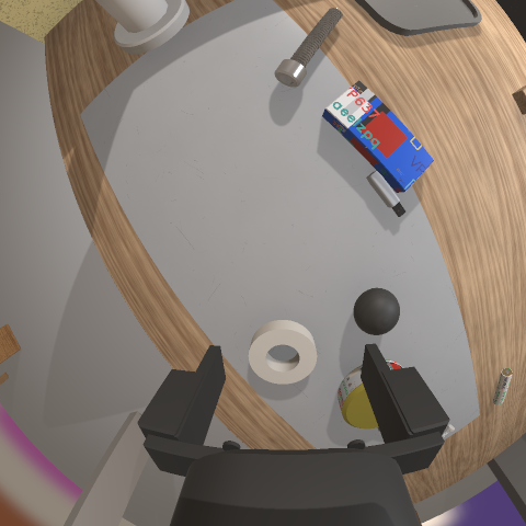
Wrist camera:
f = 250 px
fingertip-to-block at [519, 102] distance: 40 cm
required lateral move for the bolt at [307, 50]: Right
fingertip aim correction toward the roll of tape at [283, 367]: Left 1 cm; down 8 cm
the box at [378, 136] L/R of the jaws: Right
lateral gap from the gripper to the battery: Right 34 cm
the ball at [376, 311] left-right offset from the jaws: Right 7 cm
the plug from fingertips, gripper axes: Right 8 cm; up 9 cm; forward 10 cm
